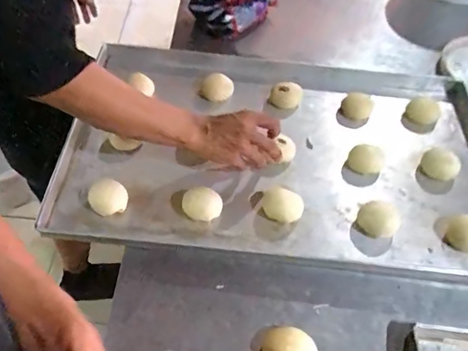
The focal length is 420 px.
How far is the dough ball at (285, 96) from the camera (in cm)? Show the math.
Opposite edges: (268, 95), (303, 95)
Actual span ≈ 6.4 cm
Span in the image = 303 - 268 = 35 px
Depth = focal length × actual span / span in the image = 420 × 6.4 / 35 = 76.8 cm
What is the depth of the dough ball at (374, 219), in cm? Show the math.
Opposite edges: (354, 221), (400, 221)
Actual span ≈ 6.9 cm
Span in the image = 400 - 354 = 46 px
Depth = focal length × actual span / span in the image = 420 × 6.9 / 46 = 63.0 cm
